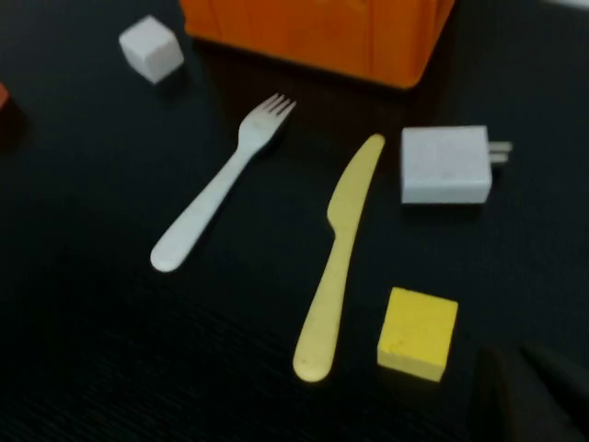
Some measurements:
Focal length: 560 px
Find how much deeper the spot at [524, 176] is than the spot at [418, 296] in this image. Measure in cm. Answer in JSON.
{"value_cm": 7}
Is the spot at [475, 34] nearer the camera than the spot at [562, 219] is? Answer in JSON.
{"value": false}
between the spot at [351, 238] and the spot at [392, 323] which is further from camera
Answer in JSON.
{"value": "spot at [351, 238]"}
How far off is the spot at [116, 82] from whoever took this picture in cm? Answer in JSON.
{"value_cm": 45}
